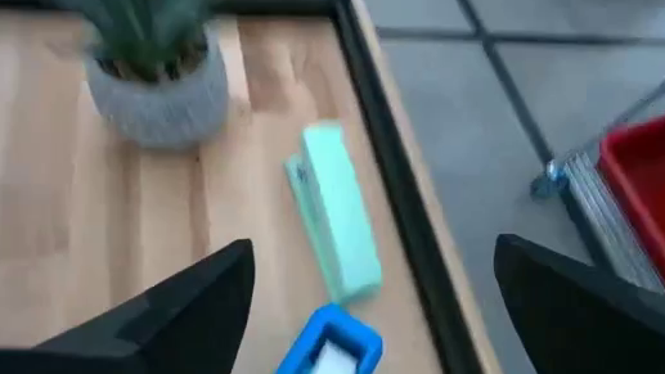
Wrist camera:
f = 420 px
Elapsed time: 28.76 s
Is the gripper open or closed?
It is open.

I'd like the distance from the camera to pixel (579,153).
121.0 cm

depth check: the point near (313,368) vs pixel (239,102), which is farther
Pixel (239,102)

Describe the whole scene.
A light wooden surface with a dark edge holds a potted plant in a grey pot, a mint-green stapler and a blue object with a white part. To the right is a grey tiled floor, with a red object partly in view. Two dark gripper fingers reach in from the bottom of the picture.

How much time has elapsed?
The elapsed time is 28.76 s.

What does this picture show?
It shows a blurry view from above of a wooden tabletop with a few items on it, seen between two dark gripper fingers.

